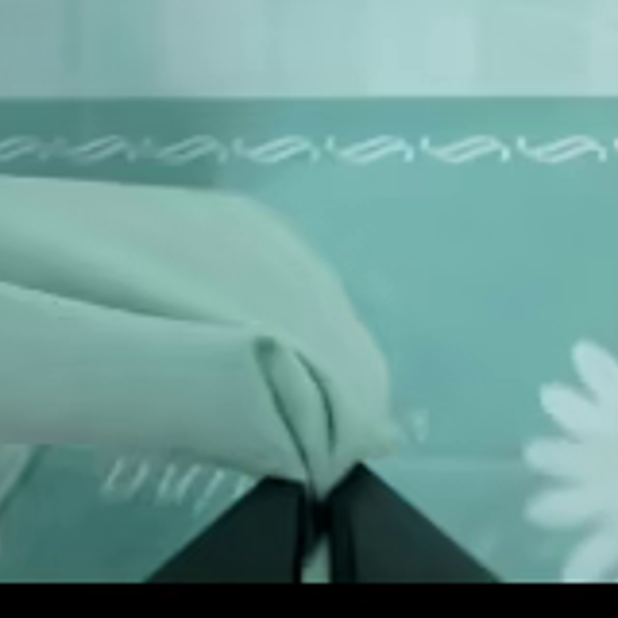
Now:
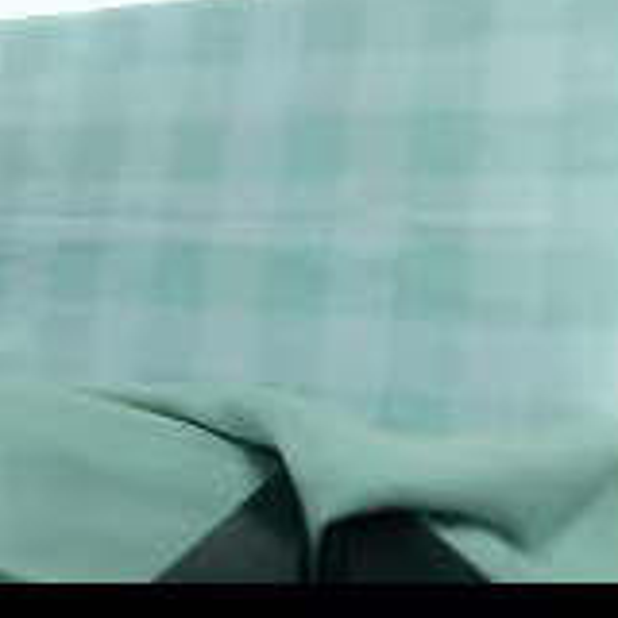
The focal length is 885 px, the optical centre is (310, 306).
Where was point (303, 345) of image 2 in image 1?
out of view
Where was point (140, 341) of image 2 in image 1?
out of view
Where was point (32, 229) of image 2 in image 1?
out of view
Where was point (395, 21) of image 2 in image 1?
out of view
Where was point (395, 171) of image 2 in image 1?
out of view
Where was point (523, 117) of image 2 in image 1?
out of view
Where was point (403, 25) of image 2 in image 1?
out of view
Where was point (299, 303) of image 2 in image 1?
out of view
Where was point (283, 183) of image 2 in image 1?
out of view
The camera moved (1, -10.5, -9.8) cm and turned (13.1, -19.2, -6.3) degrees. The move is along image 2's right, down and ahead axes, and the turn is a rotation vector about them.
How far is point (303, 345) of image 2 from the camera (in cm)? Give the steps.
Same point in image 1: out of view, so can't triangulate
Depth ~ 49.3 cm
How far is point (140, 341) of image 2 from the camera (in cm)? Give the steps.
Same point in image 1: out of view, so can't triangulate
Depth ~ 53.6 cm
